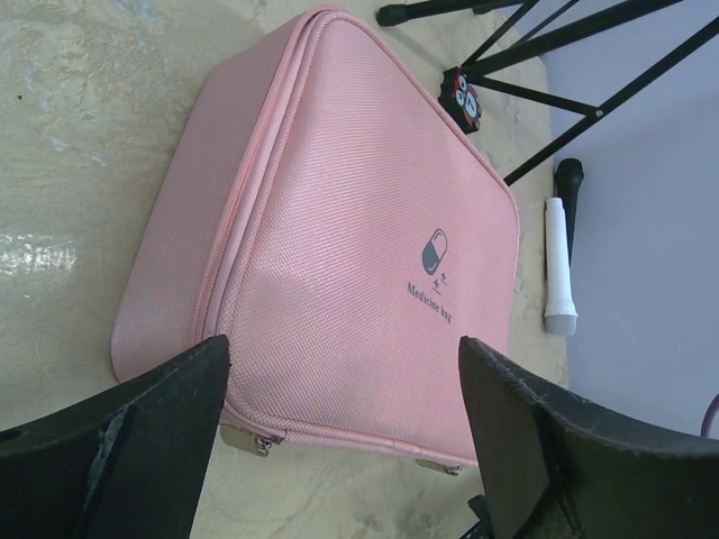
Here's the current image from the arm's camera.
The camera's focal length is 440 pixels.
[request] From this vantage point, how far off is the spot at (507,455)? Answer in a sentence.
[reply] The z-distance from the camera to the spot at (507,455) is 9.9 cm.
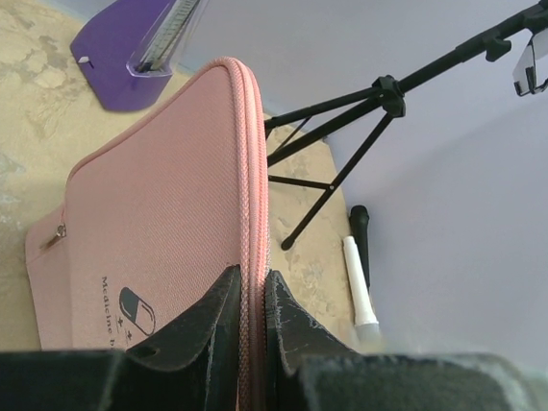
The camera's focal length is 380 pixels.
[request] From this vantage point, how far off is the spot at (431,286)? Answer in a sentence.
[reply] The z-distance from the camera to the spot at (431,286) is 82.6 cm.
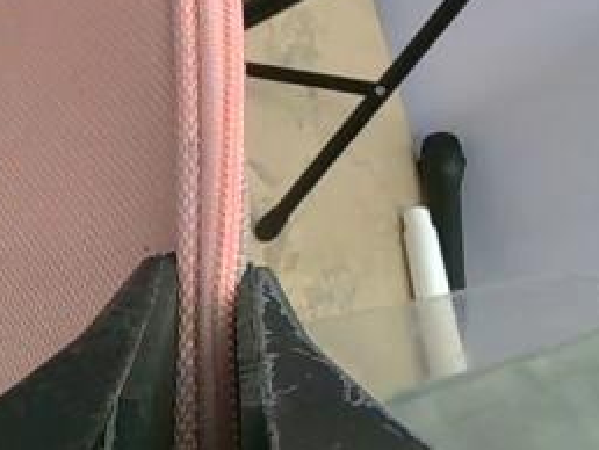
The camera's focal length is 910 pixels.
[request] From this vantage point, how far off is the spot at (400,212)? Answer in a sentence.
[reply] The z-distance from the camera to the spot at (400,212) is 89.7 cm.
